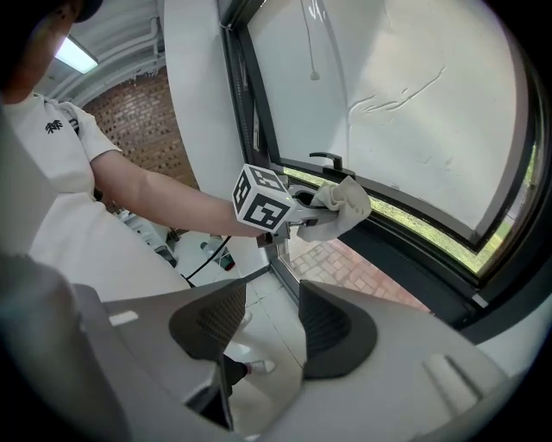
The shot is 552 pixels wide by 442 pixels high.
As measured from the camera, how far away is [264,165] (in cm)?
62.5

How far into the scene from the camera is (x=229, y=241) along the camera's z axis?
82.1 cm

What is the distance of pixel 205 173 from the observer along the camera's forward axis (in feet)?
1.86

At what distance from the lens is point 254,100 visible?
447 millimetres

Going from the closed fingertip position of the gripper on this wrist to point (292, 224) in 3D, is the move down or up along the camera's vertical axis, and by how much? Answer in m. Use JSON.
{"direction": "up", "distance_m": 0.039}

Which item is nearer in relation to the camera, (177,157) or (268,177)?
(268,177)

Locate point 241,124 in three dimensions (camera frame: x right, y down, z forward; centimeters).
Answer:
(-13.9, -40.3, 49.0)

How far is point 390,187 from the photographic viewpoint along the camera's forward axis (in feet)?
0.81

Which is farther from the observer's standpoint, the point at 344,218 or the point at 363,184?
the point at 363,184

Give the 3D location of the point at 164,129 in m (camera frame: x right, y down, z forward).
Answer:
(-1.280, -1.032, 1.076)

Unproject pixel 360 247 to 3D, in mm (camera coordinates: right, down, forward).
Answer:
(184, 63, 242)

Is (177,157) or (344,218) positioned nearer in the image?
(344,218)

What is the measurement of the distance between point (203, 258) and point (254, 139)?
4.406 feet

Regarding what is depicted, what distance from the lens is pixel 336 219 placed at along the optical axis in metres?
0.24

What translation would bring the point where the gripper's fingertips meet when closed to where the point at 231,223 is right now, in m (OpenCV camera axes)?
(-0.072, -0.042, 0.130)

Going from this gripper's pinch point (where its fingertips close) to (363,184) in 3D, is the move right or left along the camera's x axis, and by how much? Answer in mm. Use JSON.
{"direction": "right", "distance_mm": 232}

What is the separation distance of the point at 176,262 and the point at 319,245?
1696 mm

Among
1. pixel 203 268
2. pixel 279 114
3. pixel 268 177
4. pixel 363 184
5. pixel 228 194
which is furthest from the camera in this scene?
pixel 203 268

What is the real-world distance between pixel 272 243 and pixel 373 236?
198 mm

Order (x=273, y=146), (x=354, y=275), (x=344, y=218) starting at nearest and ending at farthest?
(x=344, y=218), (x=273, y=146), (x=354, y=275)

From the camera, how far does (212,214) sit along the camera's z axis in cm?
22.3

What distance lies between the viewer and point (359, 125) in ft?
0.79

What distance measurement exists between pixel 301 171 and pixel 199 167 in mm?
461

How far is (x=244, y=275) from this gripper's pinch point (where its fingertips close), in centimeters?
105.2

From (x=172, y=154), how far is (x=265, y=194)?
1.79 metres

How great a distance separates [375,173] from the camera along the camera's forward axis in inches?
10.56

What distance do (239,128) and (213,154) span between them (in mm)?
172
